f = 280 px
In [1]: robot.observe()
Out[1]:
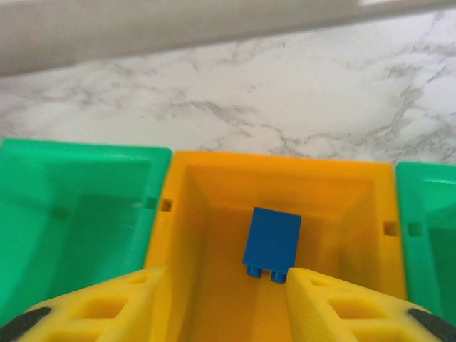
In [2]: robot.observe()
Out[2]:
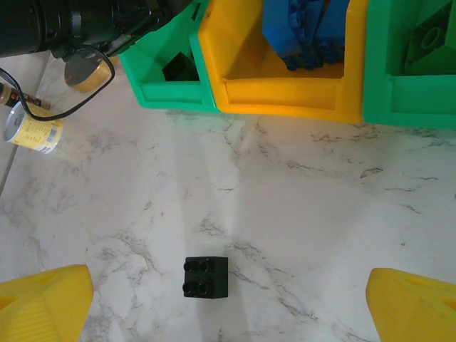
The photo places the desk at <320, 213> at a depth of 20 cm.
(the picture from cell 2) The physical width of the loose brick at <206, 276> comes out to 4 cm.
